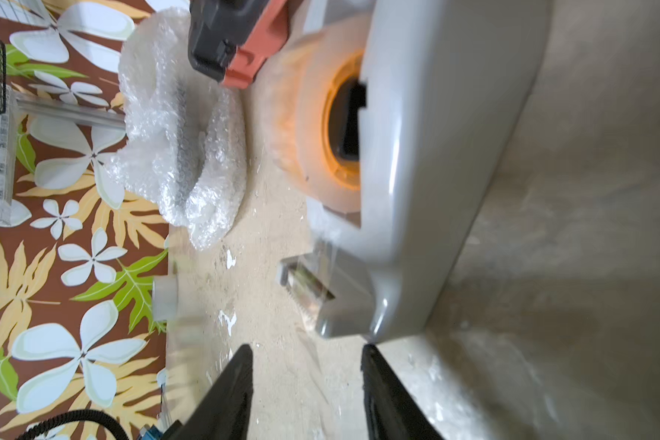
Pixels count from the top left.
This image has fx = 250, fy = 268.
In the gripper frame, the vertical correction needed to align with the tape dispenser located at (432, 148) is 7.4cm up.
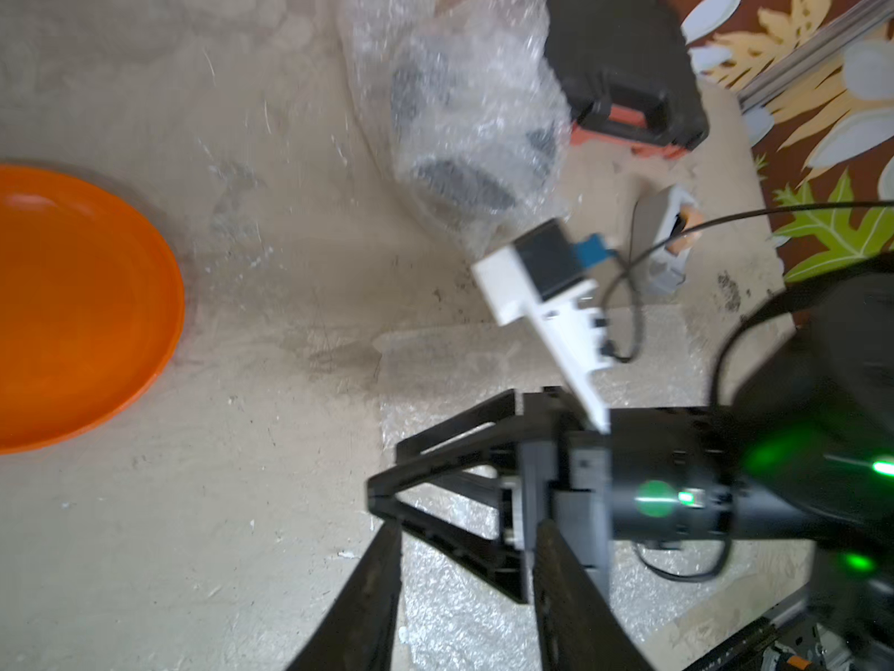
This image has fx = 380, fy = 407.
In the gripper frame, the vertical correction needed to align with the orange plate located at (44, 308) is 0.1cm up.
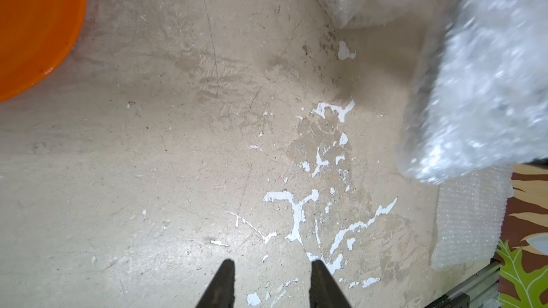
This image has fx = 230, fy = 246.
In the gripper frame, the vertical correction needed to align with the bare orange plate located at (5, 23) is 8.6cm up.
